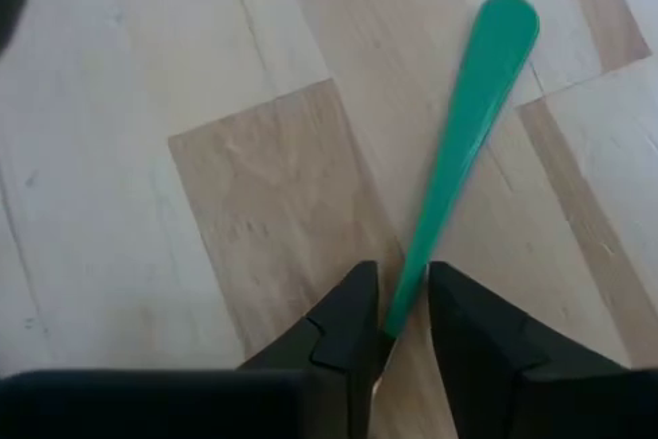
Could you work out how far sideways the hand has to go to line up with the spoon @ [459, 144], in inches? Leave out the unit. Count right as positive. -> +0.5
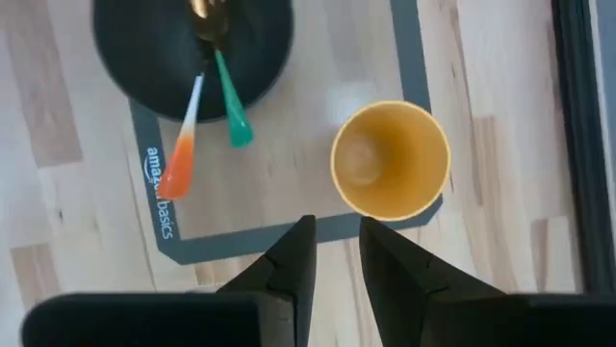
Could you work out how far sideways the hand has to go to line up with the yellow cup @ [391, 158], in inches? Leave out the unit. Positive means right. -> +2.6
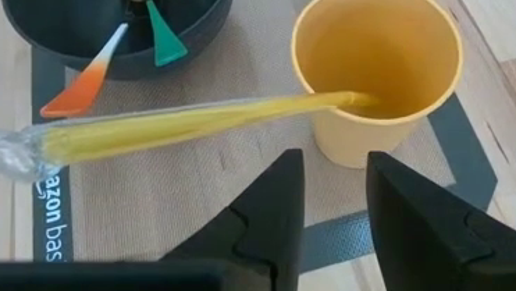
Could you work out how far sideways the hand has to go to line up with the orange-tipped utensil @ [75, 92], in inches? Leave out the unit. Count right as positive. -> -4.5
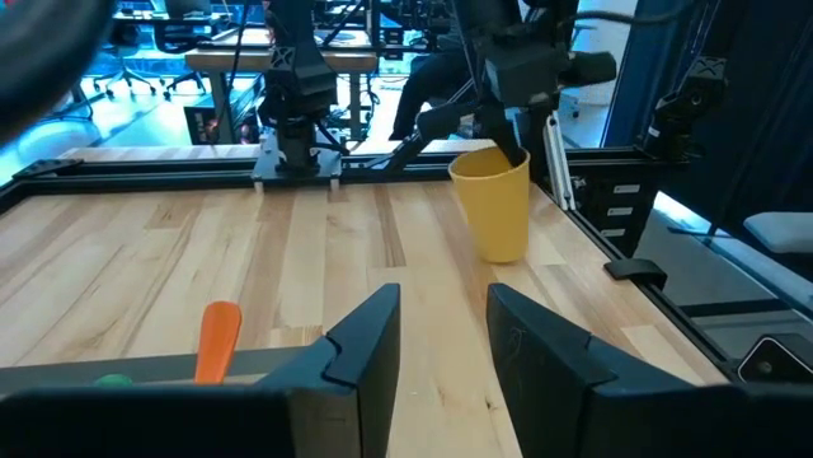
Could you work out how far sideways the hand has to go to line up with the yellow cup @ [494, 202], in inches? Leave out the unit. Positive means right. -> +2.9
